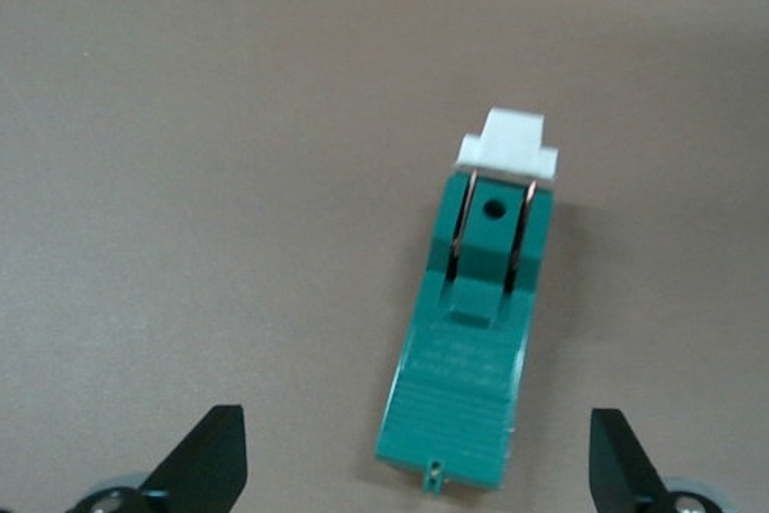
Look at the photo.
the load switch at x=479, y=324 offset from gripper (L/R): 0.8 inches right
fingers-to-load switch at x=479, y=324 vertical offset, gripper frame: 0.8 inches up
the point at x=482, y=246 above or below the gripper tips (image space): above
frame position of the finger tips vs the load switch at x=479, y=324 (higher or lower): lower
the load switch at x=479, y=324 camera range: 8.3 inches
